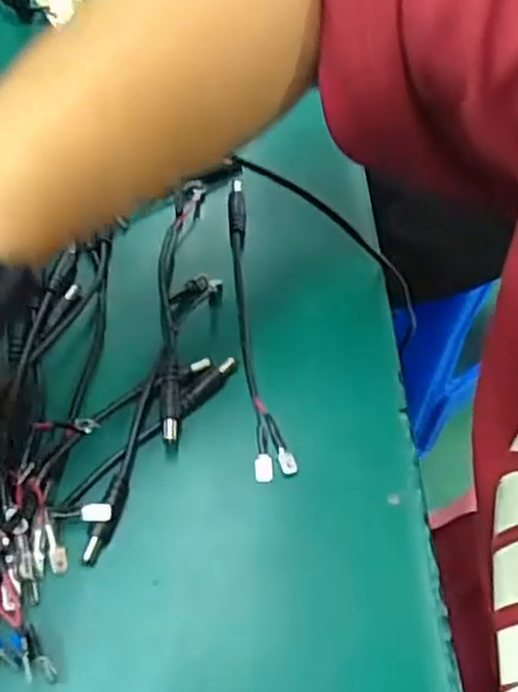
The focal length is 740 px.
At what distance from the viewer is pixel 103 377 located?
0.358m

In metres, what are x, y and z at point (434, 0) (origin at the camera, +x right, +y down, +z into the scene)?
(0.053, -0.105, 0.226)

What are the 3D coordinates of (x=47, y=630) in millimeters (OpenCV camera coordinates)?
(-78, 105, 272)

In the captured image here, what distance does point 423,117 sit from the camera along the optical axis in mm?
265

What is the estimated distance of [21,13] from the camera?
460mm

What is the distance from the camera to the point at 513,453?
254 millimetres

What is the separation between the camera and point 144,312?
0.367 meters

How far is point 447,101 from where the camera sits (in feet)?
0.837

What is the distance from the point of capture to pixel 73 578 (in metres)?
0.283

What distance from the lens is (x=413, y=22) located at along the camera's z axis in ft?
0.774

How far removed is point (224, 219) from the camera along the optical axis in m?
0.377

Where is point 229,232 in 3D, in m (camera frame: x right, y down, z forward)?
(-0.015, -0.057, 0.373)
